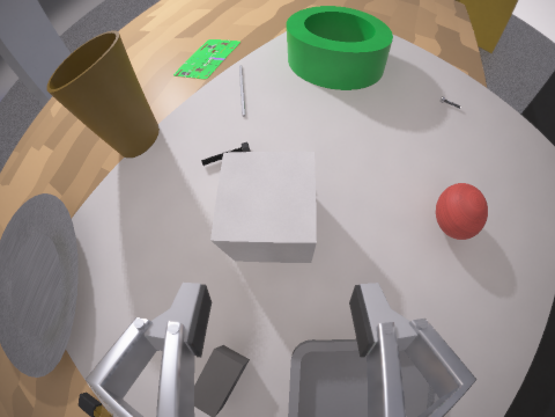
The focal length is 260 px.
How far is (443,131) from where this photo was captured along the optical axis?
0.212m

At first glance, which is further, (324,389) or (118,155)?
(118,155)

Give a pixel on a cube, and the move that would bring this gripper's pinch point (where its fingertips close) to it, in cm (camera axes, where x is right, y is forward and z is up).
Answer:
(266, 206), offset (-0.7, 2.8, 3.9)

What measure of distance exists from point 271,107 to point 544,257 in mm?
317

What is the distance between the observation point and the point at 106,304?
0.566ft

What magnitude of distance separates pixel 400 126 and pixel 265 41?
0.676ft

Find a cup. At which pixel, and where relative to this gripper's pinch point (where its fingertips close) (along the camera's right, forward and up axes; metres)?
(106,95), offset (-0.130, 0.044, 0.122)

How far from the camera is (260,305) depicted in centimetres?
16.7

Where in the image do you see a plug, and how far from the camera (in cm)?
(93, 405), 12.7 cm

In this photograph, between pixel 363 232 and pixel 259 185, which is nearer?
pixel 259 185

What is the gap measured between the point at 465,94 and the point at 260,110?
0.817 ft

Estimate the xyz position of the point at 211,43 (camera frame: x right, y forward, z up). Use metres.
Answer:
(-0.093, 0.296, 0.226)

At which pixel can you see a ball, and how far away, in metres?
(461, 211), 0.142 metres

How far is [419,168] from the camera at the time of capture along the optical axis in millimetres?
198

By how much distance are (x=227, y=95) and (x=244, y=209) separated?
0.166m

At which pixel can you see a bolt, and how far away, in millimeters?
[219,156], 209 millimeters

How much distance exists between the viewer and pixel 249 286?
0.567 ft

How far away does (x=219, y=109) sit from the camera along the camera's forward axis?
9.45 inches

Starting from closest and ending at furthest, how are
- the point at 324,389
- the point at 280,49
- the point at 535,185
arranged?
the point at 324,389, the point at 535,185, the point at 280,49

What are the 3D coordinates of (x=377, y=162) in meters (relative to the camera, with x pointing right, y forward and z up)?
(0.084, 0.203, 0.039)

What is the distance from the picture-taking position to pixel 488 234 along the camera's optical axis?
169 mm

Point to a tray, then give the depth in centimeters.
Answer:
(345, 381), 13.9 centimeters

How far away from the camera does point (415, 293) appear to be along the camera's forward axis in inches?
6.29
